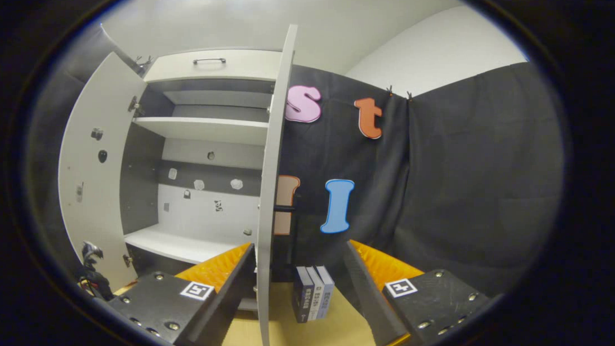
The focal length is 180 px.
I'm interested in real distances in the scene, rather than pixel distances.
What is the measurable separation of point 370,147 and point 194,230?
99.4 cm

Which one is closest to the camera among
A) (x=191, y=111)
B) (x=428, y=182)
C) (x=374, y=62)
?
(x=191, y=111)

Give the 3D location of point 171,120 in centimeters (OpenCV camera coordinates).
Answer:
(-39.9, -17.6, 39.1)

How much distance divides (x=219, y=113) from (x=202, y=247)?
0.632 m

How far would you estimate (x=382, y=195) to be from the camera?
88.8 cm

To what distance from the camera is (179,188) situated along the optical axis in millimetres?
627

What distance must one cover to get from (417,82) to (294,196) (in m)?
1.194

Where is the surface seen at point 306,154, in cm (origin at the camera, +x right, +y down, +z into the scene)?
(-0.6, -9.9, 82.8)

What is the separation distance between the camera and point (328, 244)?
0.851 meters

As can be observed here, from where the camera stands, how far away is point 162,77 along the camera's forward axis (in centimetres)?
36.1

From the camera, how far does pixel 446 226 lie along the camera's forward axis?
0.627 meters

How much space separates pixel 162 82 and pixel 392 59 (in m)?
1.656

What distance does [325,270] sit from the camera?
1.949 feet

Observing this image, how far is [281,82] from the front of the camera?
20.3 cm

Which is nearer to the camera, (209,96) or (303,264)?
(209,96)

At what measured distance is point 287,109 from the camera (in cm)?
81.1

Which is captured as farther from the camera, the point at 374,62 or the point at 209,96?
the point at 374,62

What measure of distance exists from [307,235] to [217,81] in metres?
0.830

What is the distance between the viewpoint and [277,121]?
0.653 feet

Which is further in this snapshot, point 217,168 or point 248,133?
point 217,168

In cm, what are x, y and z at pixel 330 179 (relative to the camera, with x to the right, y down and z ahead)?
(10.9, 3.8, 85.4)

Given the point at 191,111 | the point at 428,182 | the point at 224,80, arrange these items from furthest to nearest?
1. the point at 428,182
2. the point at 191,111
3. the point at 224,80

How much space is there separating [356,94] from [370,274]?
1046 mm
